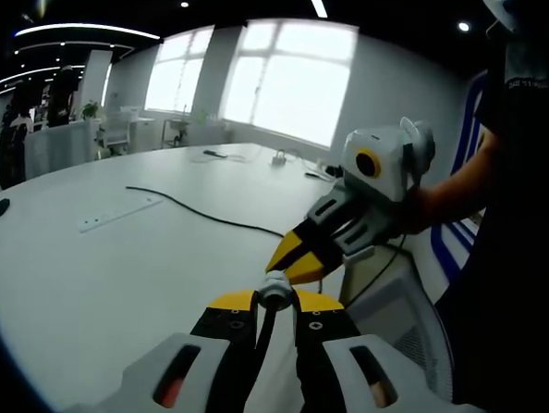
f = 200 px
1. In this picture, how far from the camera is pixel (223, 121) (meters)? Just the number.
2.864
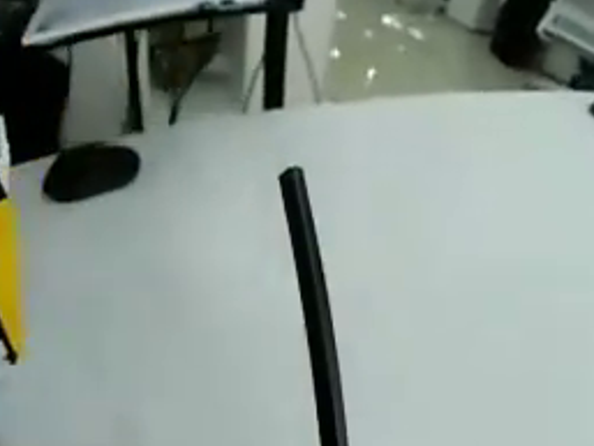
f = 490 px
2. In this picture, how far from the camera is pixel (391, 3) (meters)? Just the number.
4.063
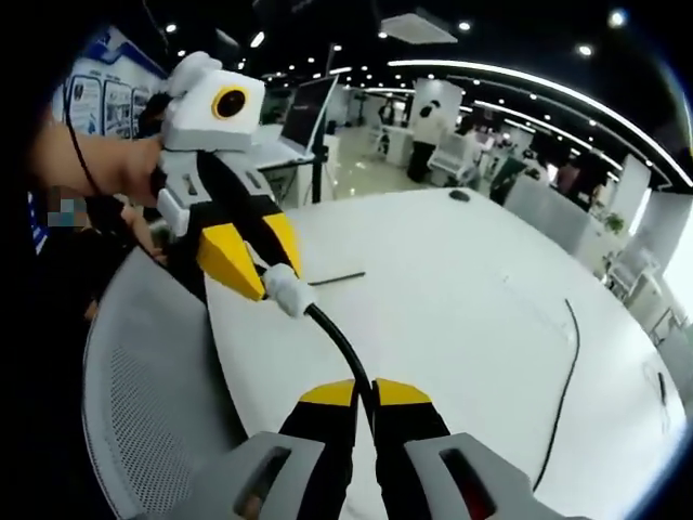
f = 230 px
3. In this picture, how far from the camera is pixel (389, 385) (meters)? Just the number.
0.096
